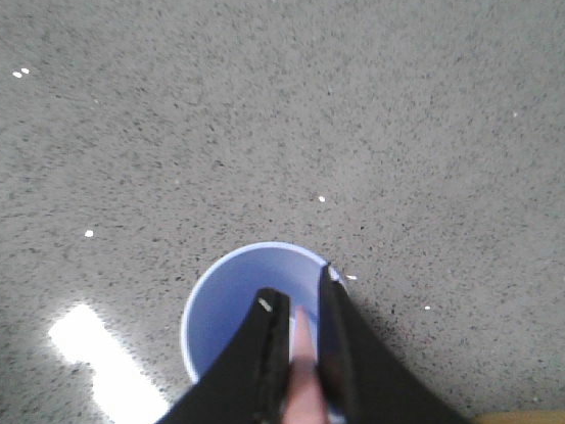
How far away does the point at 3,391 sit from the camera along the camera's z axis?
0.32 meters

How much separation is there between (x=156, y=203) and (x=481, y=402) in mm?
253

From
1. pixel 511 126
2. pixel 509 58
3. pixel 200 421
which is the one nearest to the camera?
pixel 200 421

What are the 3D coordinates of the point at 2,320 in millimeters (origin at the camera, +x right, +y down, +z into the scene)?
(-182, 70, 337)

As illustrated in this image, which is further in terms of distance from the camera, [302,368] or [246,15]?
[246,15]

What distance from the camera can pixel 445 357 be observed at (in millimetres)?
328

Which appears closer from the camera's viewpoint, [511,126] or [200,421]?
[200,421]

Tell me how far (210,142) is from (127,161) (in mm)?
64

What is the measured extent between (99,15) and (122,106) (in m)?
0.10

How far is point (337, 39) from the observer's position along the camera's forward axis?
43.0 cm

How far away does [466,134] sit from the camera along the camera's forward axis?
1.293ft

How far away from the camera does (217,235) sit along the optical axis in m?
0.36

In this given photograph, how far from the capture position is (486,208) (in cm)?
36.9

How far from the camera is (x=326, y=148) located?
38.8 centimetres

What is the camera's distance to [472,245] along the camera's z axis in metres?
0.36

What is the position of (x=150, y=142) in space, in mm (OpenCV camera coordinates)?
(-102, -54, 389)

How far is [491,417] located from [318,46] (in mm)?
305

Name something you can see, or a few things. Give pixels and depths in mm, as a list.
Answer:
- chopstick (303, 382): 89 mm
